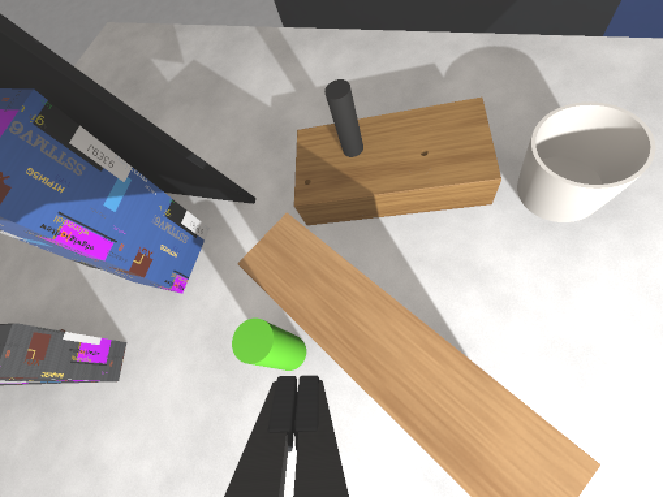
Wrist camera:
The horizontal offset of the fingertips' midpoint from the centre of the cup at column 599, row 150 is 0.184 m.
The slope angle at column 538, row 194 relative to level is 85 deg.
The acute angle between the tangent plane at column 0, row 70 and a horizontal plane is 79 deg.
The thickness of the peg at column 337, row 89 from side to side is 0.014 m.
